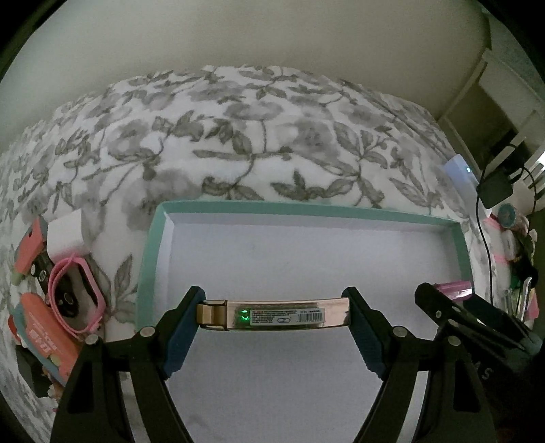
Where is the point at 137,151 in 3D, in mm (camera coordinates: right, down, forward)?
(-143, -88, 177)

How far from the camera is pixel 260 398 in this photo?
4.50 inches

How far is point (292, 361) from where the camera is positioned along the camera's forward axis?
12.8cm

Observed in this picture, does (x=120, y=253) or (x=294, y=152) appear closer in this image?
(x=120, y=253)

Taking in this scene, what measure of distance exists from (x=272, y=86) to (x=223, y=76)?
0.08m

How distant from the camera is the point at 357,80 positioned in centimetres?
33.3

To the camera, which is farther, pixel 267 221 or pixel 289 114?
pixel 289 114

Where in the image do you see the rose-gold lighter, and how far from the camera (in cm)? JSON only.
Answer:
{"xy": [273, 314], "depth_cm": 9.7}

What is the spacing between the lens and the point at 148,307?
0.367 ft

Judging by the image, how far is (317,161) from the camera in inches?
7.70

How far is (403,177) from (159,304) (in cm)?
28.1

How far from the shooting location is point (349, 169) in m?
0.20

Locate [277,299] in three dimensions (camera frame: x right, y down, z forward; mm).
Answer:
(4, 46, 144)

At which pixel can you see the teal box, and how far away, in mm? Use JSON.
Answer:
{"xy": [150, 273], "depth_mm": 119}

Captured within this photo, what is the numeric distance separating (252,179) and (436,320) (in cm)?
18.1

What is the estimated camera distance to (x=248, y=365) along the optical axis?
123 mm

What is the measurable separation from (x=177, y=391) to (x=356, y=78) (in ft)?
1.82

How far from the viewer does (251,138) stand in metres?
0.20
